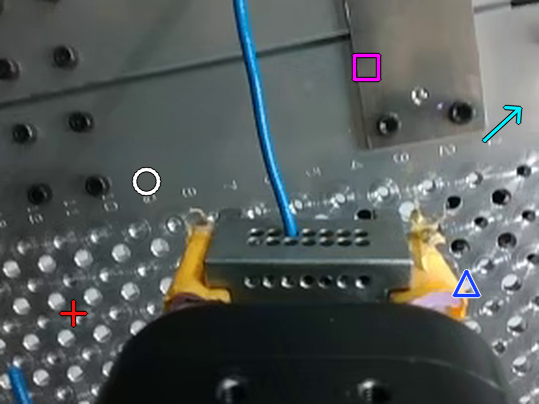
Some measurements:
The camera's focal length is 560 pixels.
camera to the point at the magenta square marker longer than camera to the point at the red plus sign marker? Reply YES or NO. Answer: NO
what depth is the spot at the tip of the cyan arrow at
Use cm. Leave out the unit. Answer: 23.1
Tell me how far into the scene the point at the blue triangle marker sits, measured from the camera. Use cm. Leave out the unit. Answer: 24.9
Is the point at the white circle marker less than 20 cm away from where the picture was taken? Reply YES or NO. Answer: NO
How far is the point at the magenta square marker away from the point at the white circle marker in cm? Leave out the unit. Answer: 11.6
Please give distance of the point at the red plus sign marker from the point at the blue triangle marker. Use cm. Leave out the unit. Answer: 19.5
